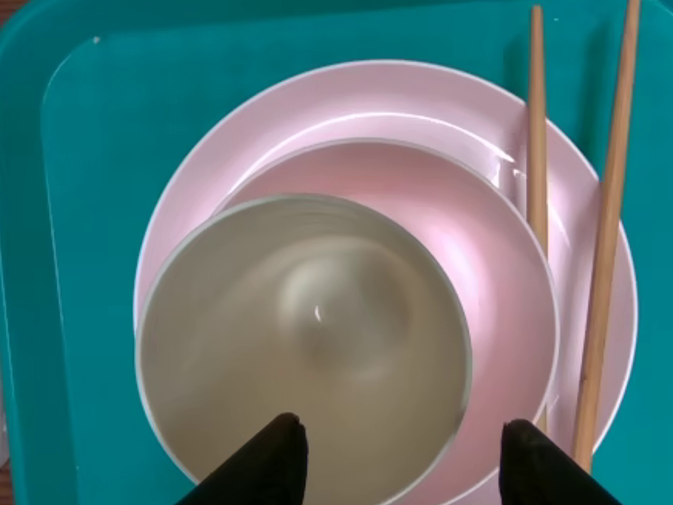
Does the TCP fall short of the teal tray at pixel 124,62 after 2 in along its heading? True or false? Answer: True
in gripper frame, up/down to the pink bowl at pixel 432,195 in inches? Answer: 0.7 up
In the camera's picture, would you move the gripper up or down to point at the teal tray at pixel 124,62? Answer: up
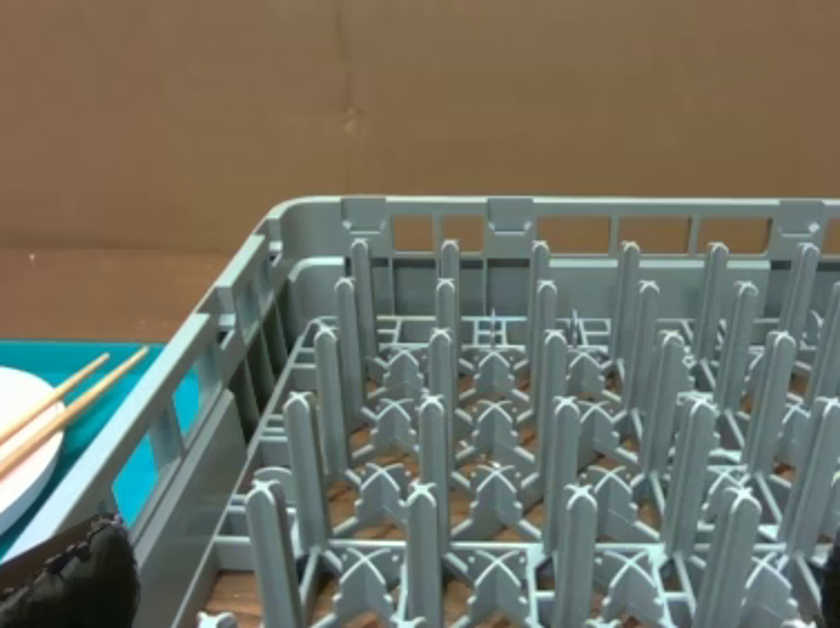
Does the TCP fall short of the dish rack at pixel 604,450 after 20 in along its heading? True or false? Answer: False
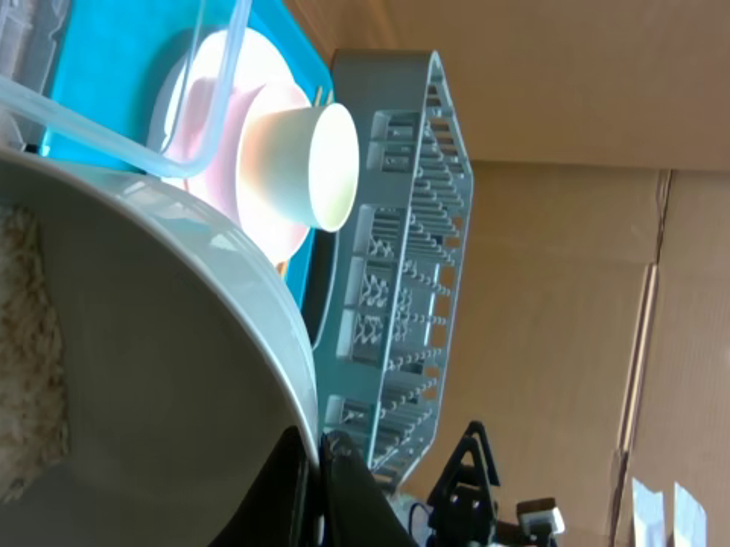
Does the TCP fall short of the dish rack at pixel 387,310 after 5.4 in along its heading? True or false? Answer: True
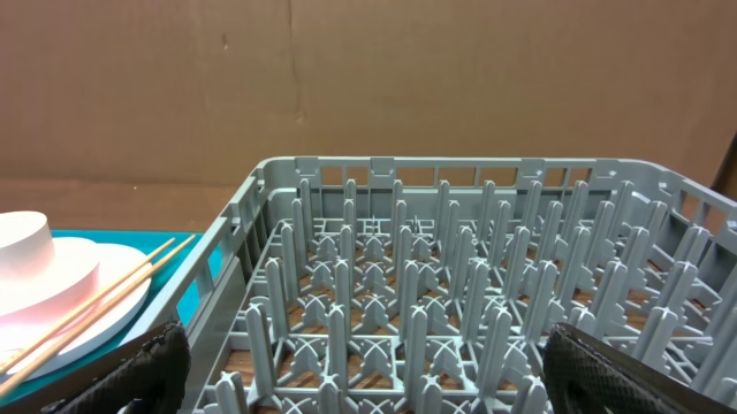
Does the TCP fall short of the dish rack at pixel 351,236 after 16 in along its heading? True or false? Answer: False
